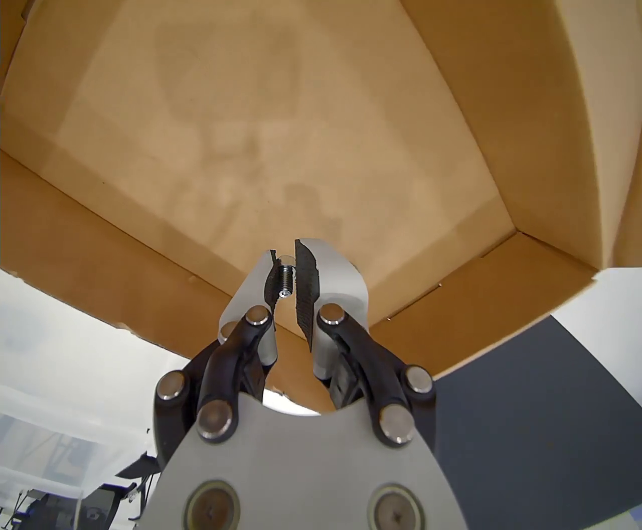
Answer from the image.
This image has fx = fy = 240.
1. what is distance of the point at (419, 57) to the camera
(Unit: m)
approximately 0.118 metres
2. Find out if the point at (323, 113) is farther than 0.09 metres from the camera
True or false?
true
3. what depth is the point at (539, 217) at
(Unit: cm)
approximately 14.6 centimetres
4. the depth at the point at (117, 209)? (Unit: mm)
approximately 149 millimetres
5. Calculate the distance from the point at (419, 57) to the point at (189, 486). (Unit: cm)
approximately 18.7 centimetres
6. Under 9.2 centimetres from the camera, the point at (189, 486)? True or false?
true
